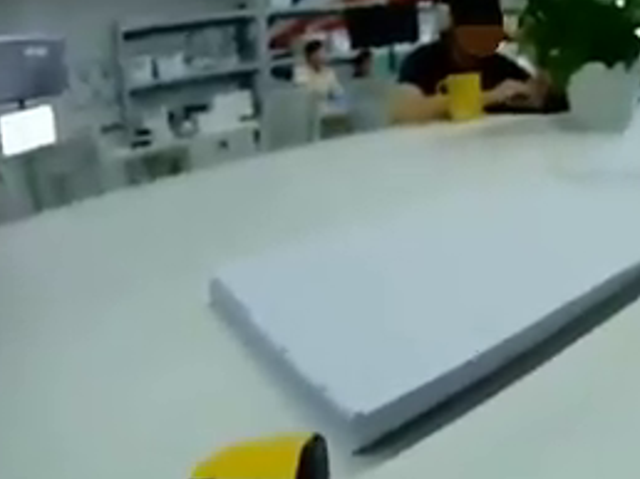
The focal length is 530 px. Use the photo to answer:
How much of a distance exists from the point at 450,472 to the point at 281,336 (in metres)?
0.118

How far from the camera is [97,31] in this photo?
471.5 centimetres

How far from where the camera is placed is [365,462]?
0.604ft

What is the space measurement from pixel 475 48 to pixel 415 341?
4.254ft

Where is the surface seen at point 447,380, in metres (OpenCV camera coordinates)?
(0.049, 0.057, 0.202)

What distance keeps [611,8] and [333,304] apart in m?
0.799

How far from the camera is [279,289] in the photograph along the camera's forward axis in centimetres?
32.3

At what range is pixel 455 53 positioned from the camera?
4.531 feet

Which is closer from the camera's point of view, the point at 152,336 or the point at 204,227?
the point at 152,336

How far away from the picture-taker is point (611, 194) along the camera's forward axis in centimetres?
37.6

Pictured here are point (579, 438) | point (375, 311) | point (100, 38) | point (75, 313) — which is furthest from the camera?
point (100, 38)

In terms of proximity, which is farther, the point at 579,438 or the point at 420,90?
the point at 420,90

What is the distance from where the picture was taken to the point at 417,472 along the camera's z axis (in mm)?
172

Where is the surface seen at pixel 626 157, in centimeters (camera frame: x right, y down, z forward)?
(39.7, -11.0, 59.7)

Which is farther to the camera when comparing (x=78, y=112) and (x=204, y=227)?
(x=78, y=112)

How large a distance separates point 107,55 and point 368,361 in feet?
17.858

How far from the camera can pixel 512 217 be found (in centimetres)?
37.7

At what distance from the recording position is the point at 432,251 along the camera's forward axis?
0.337 metres

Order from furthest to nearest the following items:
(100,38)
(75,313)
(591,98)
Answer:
(100,38) > (591,98) > (75,313)

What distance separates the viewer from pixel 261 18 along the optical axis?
5.162 meters

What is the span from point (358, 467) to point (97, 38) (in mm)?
5515

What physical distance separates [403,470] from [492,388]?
0.061m

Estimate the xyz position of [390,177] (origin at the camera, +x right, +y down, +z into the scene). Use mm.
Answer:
(96, -85, 713)
